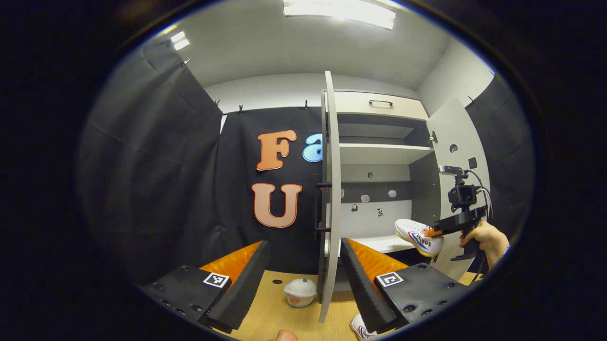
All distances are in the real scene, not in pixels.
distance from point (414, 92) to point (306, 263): 3061 millimetres
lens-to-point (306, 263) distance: 805 millimetres
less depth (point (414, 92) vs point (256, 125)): point (256, 125)
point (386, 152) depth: 578 millimetres
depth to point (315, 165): 927 millimetres
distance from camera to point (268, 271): 790 millimetres
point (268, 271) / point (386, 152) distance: 1055 millimetres
